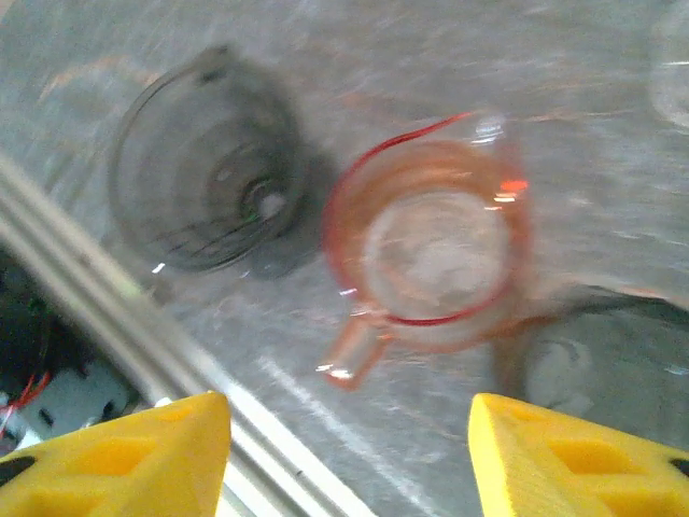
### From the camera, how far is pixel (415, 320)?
239mm

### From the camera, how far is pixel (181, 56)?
313mm

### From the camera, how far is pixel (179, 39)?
317mm

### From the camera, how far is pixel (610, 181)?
223mm

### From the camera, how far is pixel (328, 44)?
282mm

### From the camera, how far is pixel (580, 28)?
240mm

